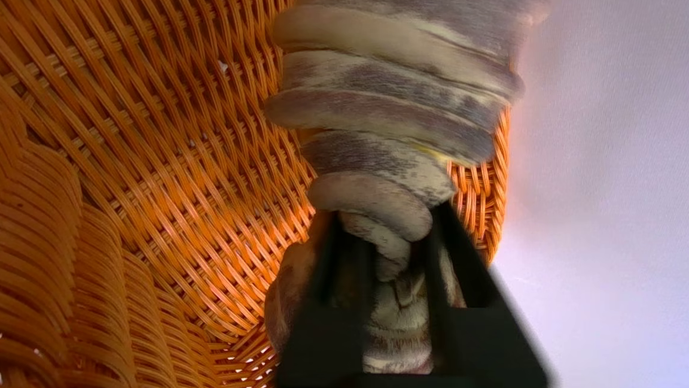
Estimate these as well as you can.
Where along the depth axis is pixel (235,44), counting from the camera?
Maybe 6 in.

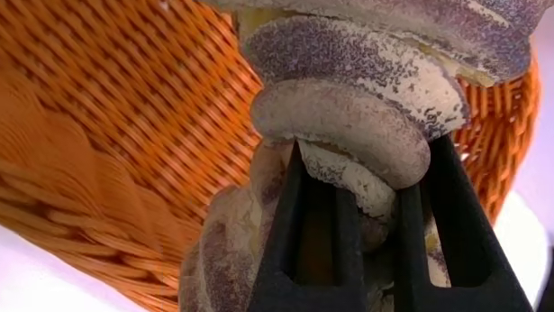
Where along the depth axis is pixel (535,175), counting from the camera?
Maybe 16 in.

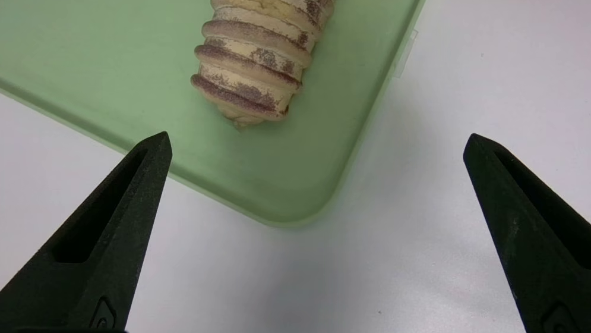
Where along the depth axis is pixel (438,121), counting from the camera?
Maybe 9 in.

